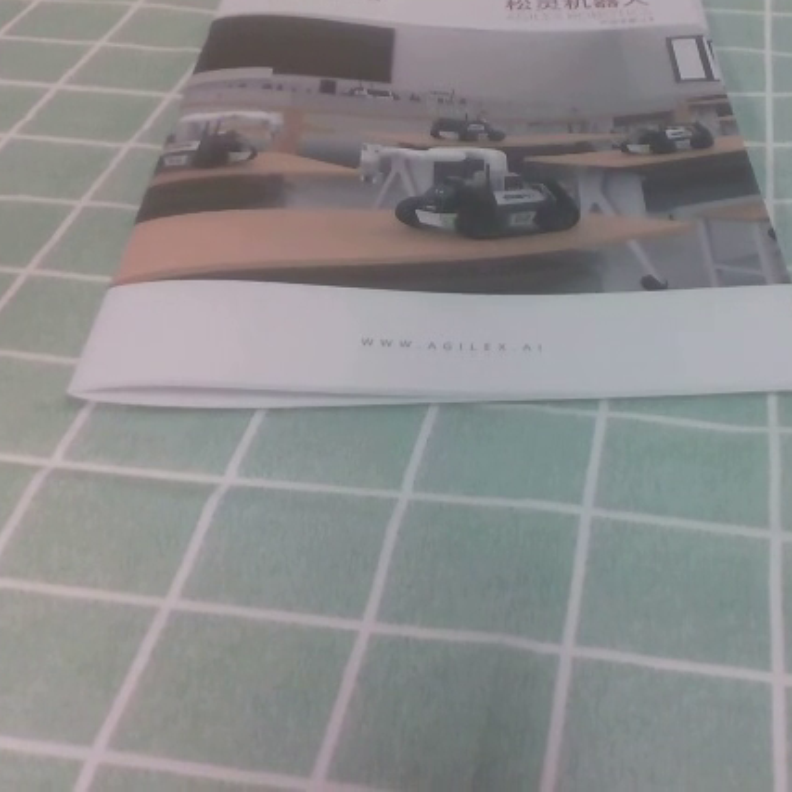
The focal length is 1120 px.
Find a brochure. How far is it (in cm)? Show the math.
Pixel: (431, 190)
Endpoints: (148, 188), (756, 175)
Size in the image = sqrt((756 - 148)^2 + (188 - 175)^2) = 608 px
Real size ≈ 21.6 cm
Depth = focal length * real size / size in the image = 1120 * 21.6 / 608 = 39.8 cm
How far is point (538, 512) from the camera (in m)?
0.291
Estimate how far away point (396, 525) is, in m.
0.288
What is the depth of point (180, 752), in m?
0.241
